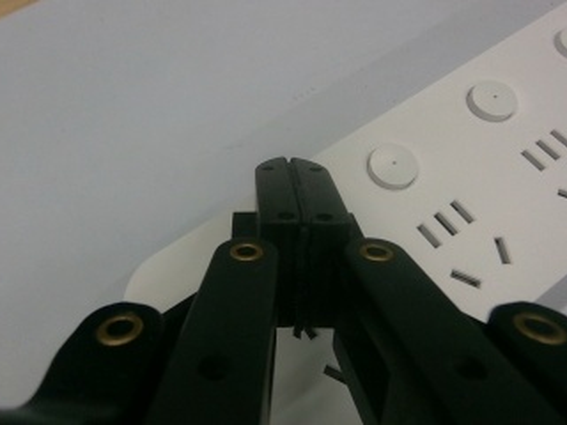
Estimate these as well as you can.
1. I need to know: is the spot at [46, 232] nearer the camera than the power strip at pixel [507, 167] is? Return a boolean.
false
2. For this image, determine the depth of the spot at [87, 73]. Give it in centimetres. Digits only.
17.5
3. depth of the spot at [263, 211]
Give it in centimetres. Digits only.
8.6
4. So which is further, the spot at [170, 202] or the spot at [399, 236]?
spot at [170, 202]
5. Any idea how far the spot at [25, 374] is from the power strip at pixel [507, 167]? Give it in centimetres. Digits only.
16.5
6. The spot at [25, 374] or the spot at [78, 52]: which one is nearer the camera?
spot at [25, 374]
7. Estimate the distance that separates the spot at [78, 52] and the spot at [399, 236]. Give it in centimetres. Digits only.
17.3
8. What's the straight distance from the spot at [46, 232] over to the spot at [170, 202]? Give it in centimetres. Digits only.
4.8
